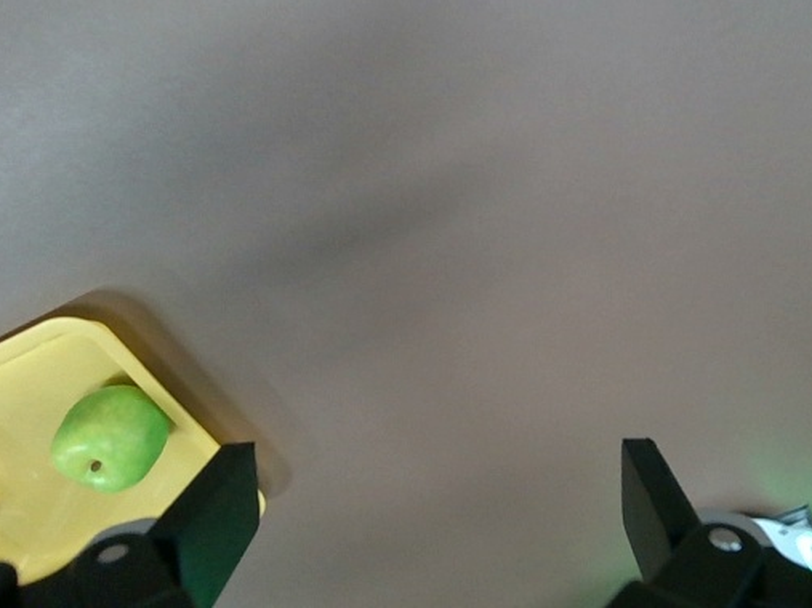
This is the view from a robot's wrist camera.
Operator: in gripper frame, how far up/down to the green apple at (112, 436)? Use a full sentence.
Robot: The TCP, moving up or down in the end effector's frame to center on the green apple at (112, 436), needs to go 138 mm down.
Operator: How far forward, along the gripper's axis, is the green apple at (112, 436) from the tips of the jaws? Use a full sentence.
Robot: For the fingertips to be even with the green apple at (112, 436), the arm must advance 301 mm.
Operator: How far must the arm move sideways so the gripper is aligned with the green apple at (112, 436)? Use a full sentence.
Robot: Relative to the jaws, the side-to-side position of the green apple at (112, 436) is 272 mm left.
